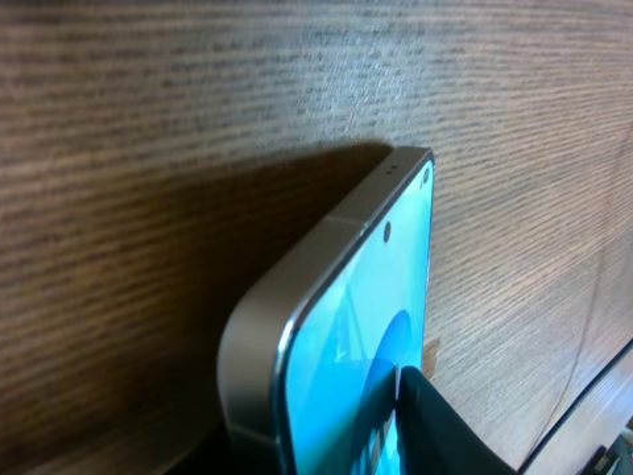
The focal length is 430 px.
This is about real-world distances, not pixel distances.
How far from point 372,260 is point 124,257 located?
0.126ft

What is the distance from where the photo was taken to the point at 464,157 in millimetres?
111

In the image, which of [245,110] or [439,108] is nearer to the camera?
[245,110]

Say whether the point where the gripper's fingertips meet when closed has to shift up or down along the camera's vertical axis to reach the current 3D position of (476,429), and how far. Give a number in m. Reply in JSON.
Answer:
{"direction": "down", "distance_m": 0.053}

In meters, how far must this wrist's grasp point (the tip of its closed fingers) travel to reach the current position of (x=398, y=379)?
0.015

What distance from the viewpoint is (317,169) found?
0.272 ft

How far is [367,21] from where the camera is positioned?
7.8cm

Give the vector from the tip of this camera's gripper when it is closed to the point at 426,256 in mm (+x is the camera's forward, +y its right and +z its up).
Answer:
(6, 22, 29)

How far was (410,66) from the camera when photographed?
8.8 cm

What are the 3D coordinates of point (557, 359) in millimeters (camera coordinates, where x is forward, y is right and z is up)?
(232, 136, -69)

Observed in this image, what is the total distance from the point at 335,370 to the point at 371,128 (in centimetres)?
4.9

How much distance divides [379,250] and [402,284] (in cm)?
1.9

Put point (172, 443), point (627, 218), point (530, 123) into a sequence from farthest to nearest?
point (627, 218) → point (530, 123) → point (172, 443)

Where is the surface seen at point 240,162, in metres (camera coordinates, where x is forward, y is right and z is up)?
(0.072, -0.013, 0.012)

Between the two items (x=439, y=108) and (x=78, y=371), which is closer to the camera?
(x=78, y=371)

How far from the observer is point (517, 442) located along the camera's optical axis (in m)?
0.241

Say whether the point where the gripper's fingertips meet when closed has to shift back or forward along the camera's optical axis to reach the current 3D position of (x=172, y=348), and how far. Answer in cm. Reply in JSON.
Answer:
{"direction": "back", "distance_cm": 1.8}

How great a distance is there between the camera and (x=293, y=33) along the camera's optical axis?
0.070 meters

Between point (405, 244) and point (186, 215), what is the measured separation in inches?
1.63

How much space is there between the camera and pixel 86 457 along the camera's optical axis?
74 millimetres

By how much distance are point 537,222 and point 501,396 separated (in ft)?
0.296

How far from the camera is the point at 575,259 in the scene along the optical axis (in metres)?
0.193

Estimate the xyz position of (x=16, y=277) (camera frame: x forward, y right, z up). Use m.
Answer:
(0.059, -0.040, -0.005)

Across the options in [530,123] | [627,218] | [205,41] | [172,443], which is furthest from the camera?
[627,218]

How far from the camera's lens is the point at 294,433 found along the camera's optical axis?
5.6cm

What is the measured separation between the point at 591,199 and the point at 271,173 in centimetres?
16.4

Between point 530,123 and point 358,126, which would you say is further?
point 530,123
